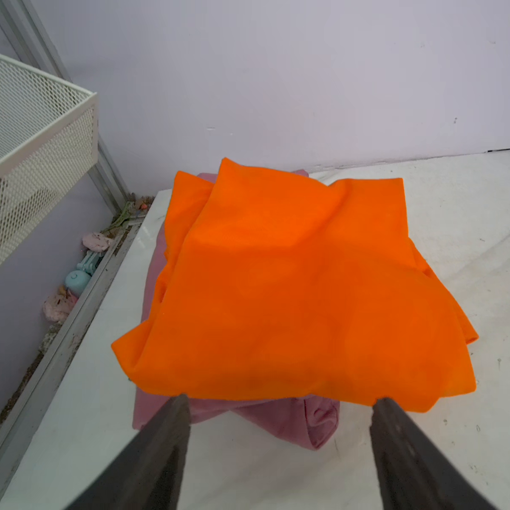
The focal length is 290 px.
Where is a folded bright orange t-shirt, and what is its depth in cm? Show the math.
Position in the image: (293, 287)
Edges: (291, 396), (306, 177)
Span in the image = √((306 − 291)² + (396 − 177)²) = 220 px
True span ≈ 16.5 cm
Depth = focal length × true span / span in the image = 290 × 16.5 / 220 = 21.8 cm
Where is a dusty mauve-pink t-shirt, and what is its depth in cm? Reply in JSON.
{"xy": [280, 419], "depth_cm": 21.4}
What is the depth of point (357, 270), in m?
0.211
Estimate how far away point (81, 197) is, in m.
0.431
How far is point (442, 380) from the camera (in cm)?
17.0
